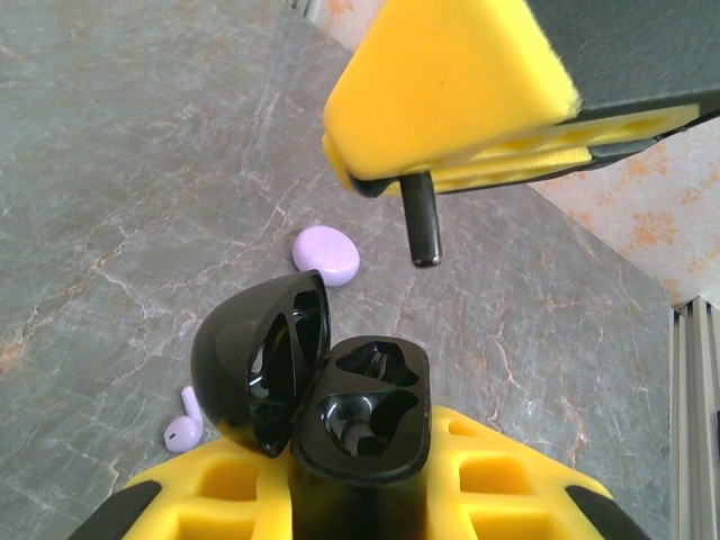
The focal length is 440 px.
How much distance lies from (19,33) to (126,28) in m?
0.098

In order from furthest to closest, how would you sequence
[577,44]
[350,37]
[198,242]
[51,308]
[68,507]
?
[350,37] > [198,242] > [51,308] > [68,507] > [577,44]

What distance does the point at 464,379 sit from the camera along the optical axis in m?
0.313

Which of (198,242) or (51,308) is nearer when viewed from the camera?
(51,308)

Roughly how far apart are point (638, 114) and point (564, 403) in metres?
0.324

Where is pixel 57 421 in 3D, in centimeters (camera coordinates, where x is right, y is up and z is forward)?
(-13.2, -6.7, 19.5)

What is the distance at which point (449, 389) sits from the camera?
30.1cm

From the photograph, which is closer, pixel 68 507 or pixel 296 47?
pixel 68 507

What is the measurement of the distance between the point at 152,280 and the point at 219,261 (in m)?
0.045

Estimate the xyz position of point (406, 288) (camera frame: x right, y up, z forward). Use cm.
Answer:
(4.1, -1.4, 35.1)

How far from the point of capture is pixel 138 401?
0.215 metres

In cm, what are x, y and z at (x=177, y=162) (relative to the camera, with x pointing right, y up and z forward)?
(-13.5, 8.3, 33.6)

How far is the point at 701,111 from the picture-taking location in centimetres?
7.5

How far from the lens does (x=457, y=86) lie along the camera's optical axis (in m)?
0.067

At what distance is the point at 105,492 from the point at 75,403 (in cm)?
4.3

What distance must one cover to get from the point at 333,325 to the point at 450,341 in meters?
0.095

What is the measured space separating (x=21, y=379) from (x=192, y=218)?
5.58 inches

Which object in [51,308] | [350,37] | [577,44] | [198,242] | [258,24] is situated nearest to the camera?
[577,44]

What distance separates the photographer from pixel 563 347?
1.270 ft

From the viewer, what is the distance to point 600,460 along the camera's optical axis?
1.039 feet

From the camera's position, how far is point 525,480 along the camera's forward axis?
6.2cm

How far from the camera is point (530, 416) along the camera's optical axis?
316mm

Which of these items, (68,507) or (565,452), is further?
(565,452)
